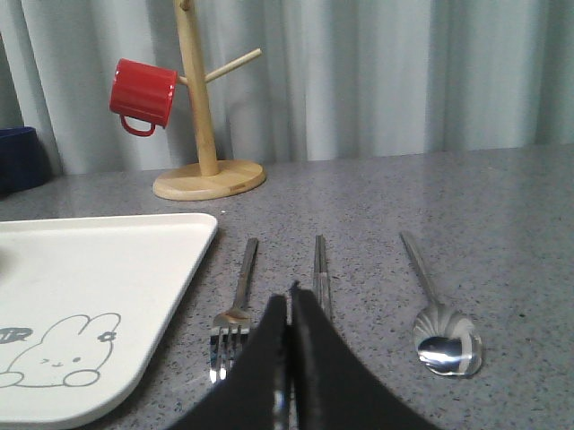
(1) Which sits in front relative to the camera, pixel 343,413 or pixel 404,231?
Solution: pixel 343,413
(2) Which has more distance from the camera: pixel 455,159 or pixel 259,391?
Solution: pixel 455,159
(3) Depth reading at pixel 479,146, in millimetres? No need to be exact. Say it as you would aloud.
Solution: six hundred sixty-six millimetres
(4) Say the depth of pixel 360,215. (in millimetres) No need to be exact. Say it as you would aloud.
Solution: four hundred fifty-six millimetres
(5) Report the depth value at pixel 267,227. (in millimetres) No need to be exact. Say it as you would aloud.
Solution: four hundred forty-six millimetres
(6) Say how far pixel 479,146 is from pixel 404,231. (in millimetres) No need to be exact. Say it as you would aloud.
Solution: three hundred thirty-five millimetres
